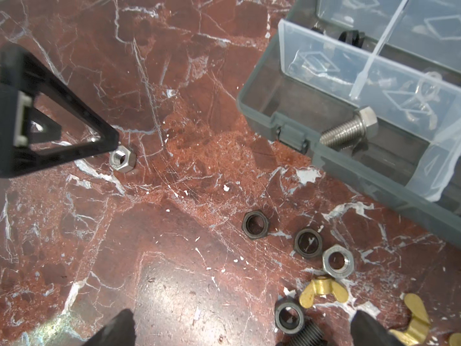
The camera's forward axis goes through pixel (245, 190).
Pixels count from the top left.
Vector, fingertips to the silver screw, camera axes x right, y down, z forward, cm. (9.3, -10.1, 9.0)
